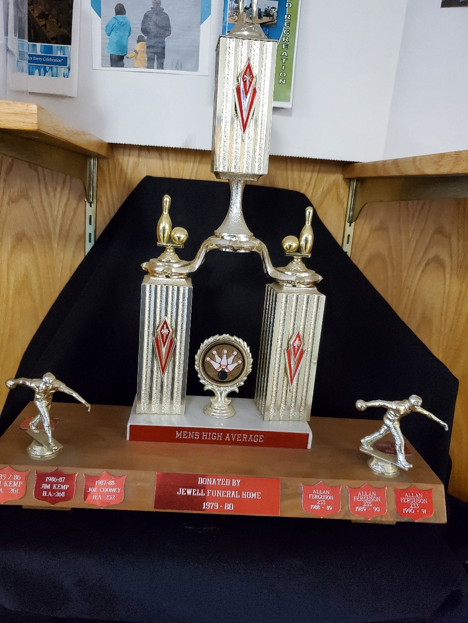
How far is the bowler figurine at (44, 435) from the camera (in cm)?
43.9
